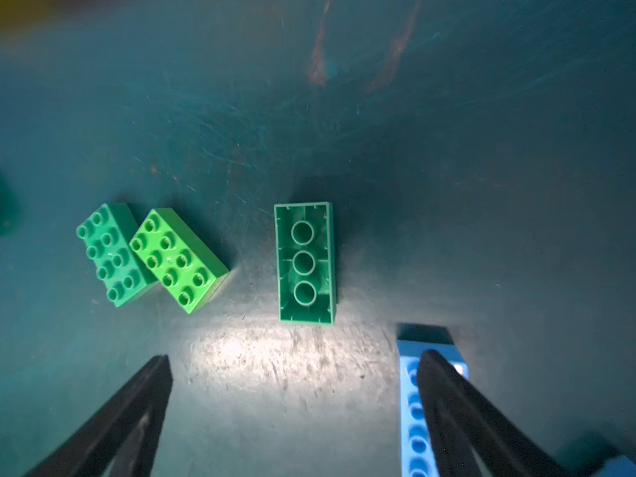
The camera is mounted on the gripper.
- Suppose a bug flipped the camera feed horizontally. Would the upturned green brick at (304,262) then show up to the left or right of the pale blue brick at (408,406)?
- right
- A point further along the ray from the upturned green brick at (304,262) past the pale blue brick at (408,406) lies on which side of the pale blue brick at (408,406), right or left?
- right
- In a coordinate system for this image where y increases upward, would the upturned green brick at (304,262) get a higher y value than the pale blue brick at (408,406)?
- yes
